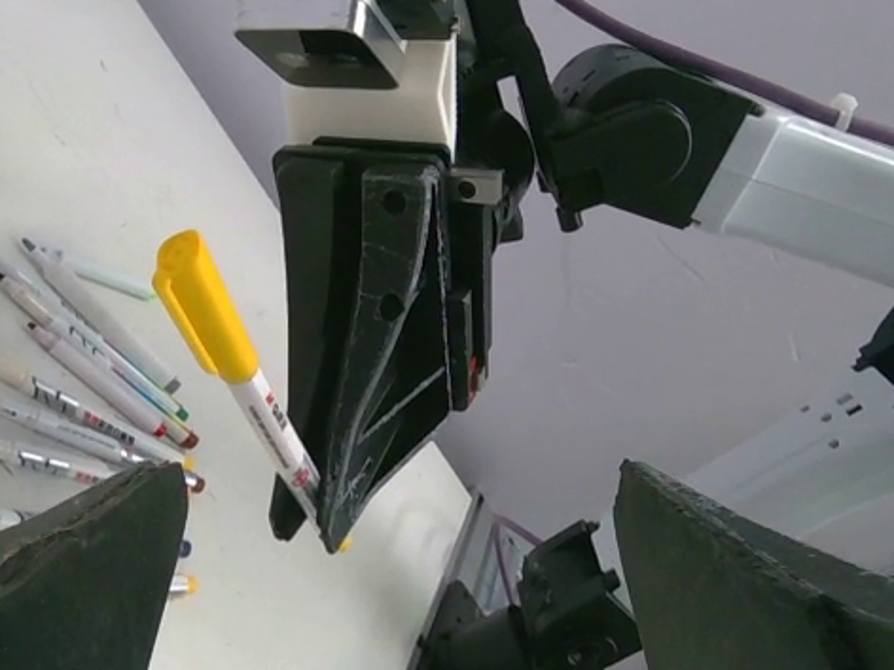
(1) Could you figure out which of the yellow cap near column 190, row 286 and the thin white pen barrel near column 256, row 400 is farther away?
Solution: The thin white pen barrel
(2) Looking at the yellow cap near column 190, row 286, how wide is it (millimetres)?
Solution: 13 millimetres
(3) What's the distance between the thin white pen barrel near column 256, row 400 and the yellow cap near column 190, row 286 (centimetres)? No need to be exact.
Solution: 4 centimetres
